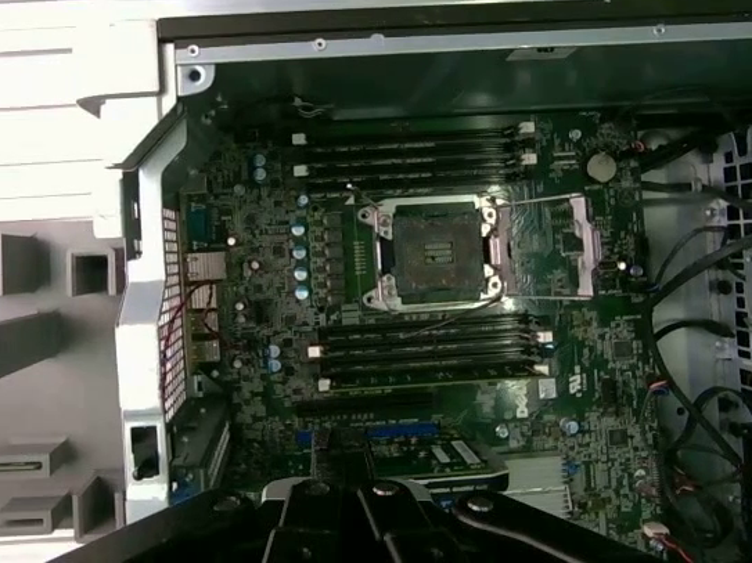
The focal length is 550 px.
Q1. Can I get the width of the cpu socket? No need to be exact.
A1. Looks like 8 cm.

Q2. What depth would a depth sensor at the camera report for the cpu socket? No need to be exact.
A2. Close to 36 cm.

